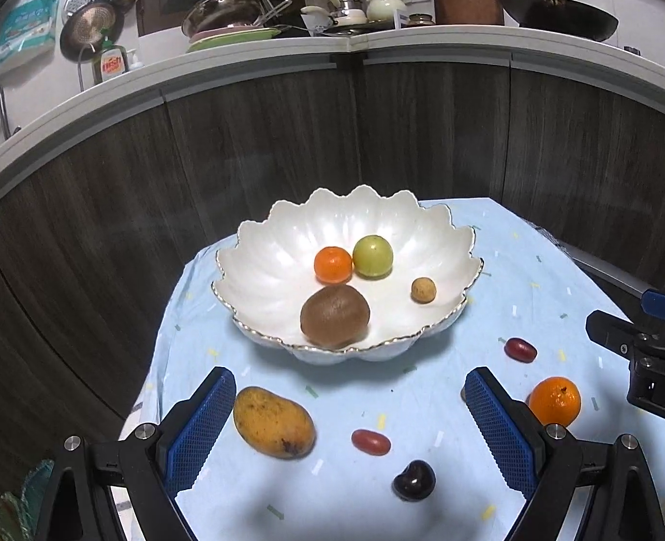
i need the depth for the surface at (385, 312) Answer: 0.303 m.
i need the depth for the surface at (176, 452) Answer: 0.061 m.
i need the depth for the surface at (388, 479) Answer: 0.173 m.
i need the depth for the surface at (317, 520) Answer: 0.152 m.
i need the depth for the surface at (401, 534) Answer: 0.136 m.
i need the depth for the surface at (377, 499) Answer: 0.161 m.
the surface at (513, 93) further than 0.6 m from cam
Return a boolean. Answer: False
Next, the distance between the surface at (401, 534) and the surface at (513, 93). Answer: 0.606 m.
